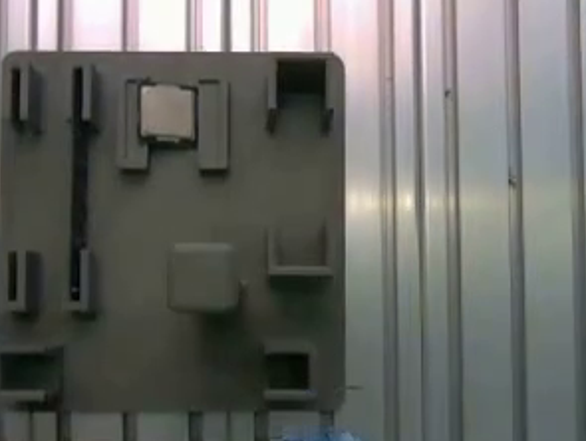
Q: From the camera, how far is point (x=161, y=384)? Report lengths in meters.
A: Around 0.464 m.
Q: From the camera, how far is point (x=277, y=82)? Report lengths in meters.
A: Around 0.463 m.
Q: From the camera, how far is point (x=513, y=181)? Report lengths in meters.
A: Around 0.500 m.
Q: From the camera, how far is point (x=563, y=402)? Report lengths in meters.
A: Around 0.475 m.
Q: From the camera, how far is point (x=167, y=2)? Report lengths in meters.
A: Around 0.508 m.
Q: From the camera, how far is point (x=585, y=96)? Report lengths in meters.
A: Around 0.505 m.
